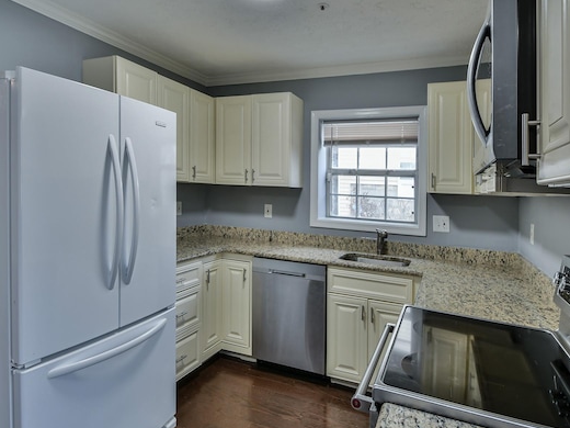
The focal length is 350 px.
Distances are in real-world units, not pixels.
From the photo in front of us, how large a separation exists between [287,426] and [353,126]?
2270mm

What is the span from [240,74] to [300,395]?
8.82ft

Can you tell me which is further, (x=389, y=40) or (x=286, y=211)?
(x=286, y=211)

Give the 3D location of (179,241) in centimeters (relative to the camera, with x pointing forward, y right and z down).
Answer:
(312, -92, 24)

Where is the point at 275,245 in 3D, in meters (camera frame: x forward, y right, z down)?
(3.11, -0.08, 0.27)

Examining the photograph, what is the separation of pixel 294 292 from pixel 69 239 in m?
1.56

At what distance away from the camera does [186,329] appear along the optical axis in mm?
2467

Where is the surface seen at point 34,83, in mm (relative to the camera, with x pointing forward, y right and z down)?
(1291, -899, -468)

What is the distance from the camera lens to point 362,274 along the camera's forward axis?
238 centimetres

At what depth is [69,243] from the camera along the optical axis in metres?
1.43

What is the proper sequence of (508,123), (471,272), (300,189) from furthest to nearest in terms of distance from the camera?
(300,189), (471,272), (508,123)

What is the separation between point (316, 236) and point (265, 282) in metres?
0.66

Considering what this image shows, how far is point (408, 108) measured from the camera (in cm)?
273

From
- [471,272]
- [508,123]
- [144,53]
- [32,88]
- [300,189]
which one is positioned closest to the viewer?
[508,123]

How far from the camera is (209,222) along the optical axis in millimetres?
3521

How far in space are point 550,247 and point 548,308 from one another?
0.37m

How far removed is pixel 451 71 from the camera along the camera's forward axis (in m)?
2.61

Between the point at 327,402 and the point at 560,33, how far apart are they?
2.35 metres

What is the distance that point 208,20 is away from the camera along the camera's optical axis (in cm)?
217

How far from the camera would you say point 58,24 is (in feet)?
6.97

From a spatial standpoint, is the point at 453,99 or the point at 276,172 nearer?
the point at 453,99

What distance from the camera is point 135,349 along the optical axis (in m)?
1.74

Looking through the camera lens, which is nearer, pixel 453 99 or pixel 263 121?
pixel 453 99
